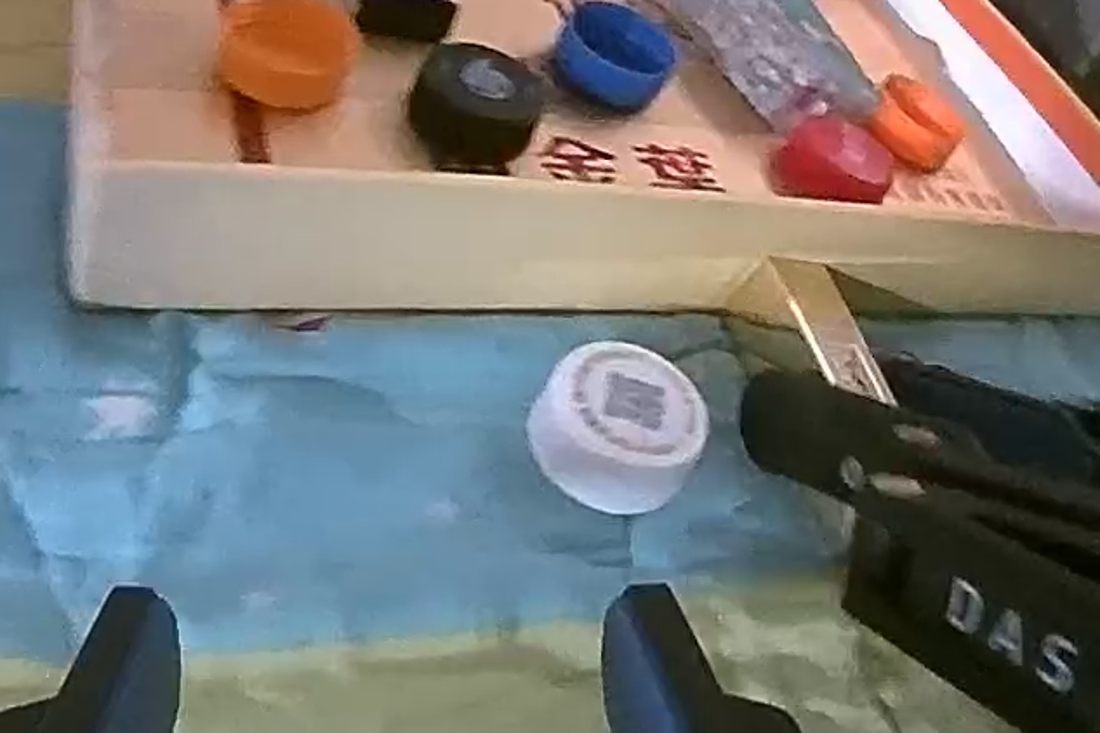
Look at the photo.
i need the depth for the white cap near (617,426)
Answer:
17.4 centimeters.
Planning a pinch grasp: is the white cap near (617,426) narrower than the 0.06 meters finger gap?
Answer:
Yes.
